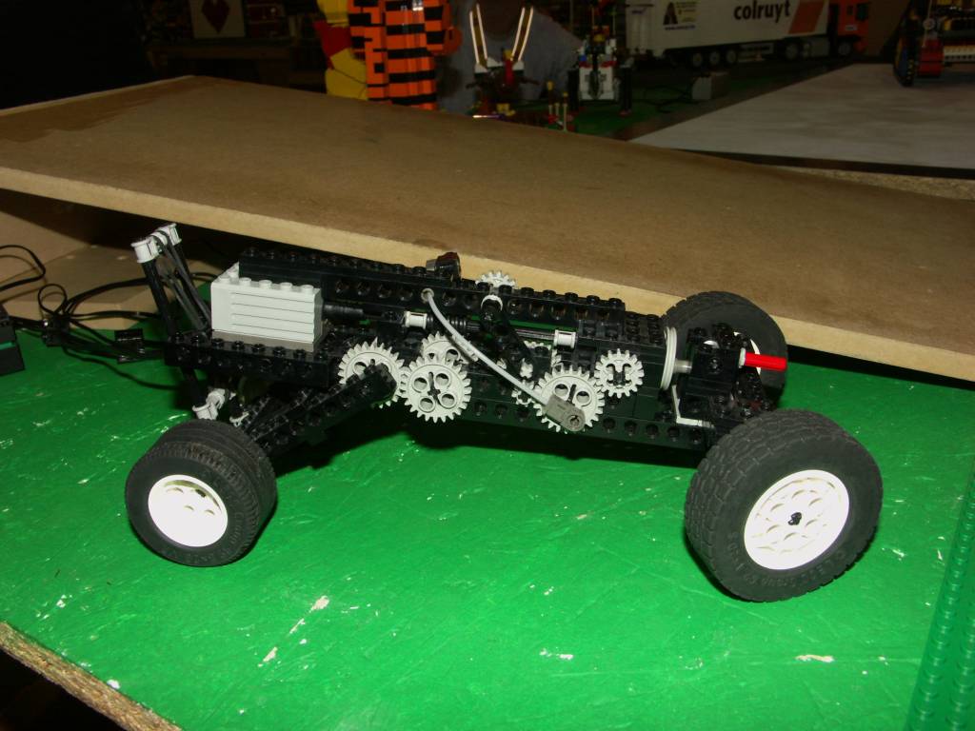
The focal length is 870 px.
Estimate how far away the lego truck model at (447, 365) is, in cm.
34.1
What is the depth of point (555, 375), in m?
0.28
